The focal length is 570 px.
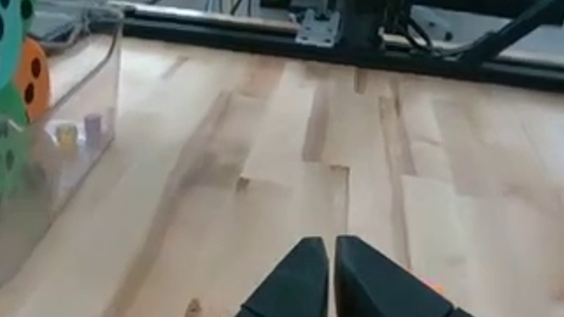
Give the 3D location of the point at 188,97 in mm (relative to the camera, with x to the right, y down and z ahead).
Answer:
(-98, -64, 595)

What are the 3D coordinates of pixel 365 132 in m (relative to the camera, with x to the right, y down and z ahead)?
(0.081, -0.026, 0.558)

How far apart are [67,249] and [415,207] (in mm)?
254

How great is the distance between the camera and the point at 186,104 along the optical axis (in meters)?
0.580

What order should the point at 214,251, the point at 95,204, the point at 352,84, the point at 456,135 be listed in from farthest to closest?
the point at 352,84 → the point at 456,135 → the point at 95,204 → the point at 214,251

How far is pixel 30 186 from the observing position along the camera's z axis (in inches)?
16.19

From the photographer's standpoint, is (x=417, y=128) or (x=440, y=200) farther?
(x=417, y=128)

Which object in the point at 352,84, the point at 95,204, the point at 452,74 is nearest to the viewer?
the point at 95,204

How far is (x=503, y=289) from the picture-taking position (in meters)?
0.363

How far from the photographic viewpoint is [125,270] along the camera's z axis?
0.344 meters

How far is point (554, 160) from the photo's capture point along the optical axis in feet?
1.774

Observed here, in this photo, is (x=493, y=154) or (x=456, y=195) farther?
(x=493, y=154)

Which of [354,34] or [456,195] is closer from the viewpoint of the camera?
[456,195]

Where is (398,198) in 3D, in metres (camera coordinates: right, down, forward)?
(0.093, 0.032, 0.452)

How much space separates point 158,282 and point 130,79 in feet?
1.124

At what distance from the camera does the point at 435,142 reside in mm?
552

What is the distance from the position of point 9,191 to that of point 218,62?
36.4 centimetres

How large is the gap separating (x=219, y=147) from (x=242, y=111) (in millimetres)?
86

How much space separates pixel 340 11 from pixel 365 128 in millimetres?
235

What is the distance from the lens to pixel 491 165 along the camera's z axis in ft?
1.705

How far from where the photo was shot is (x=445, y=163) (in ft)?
1.689

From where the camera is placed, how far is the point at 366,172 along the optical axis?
0.484m

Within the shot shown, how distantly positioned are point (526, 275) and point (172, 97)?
0.377 m
